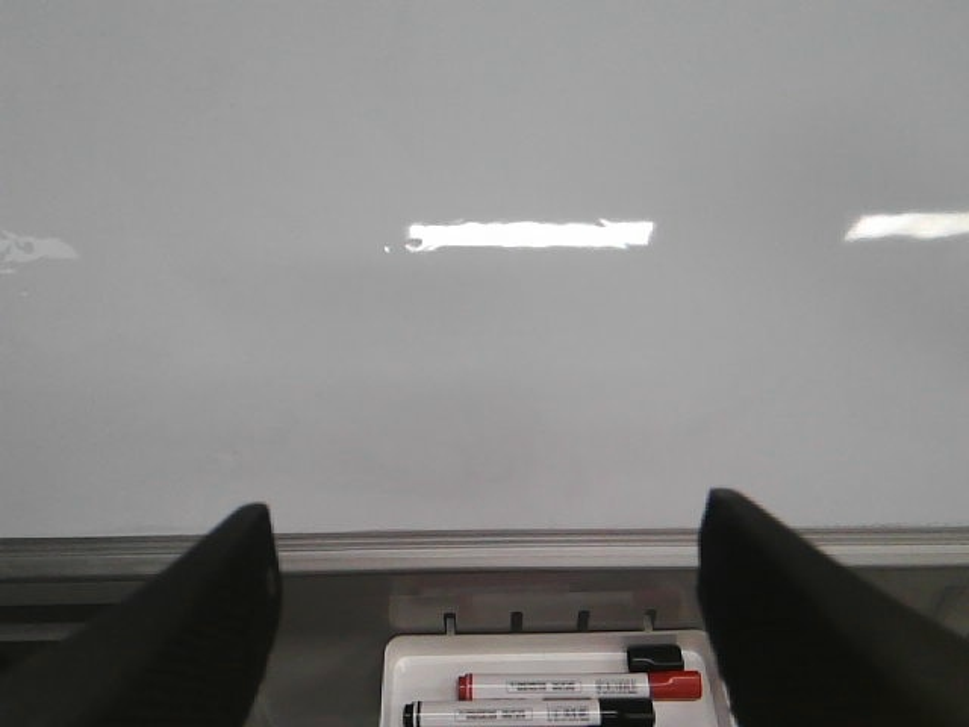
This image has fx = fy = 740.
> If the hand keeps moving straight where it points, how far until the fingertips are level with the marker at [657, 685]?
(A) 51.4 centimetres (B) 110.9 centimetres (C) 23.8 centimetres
(C)
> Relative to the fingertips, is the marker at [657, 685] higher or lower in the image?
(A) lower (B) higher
(A)
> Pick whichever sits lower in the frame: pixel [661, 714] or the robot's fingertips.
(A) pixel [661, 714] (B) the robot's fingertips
(A)
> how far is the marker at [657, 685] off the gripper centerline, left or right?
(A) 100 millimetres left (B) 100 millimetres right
(B)
